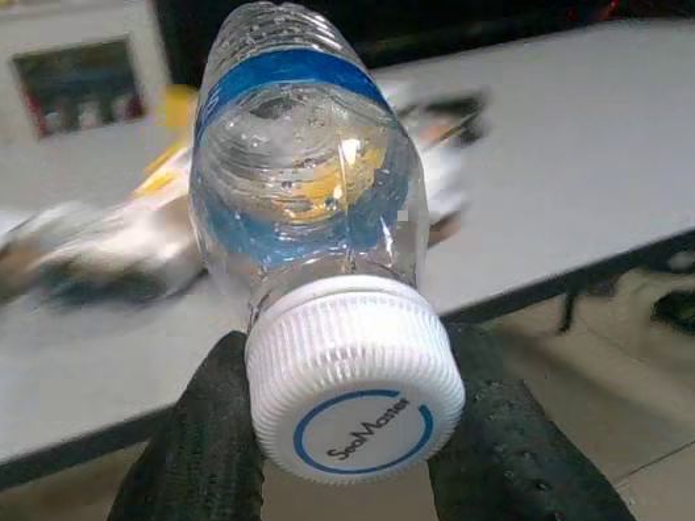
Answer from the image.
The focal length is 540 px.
[INFO] the white cap at (354,382) width: 2.7 cm
[INFO] the bottle at (311,220) z distance from camera: 9.6 cm
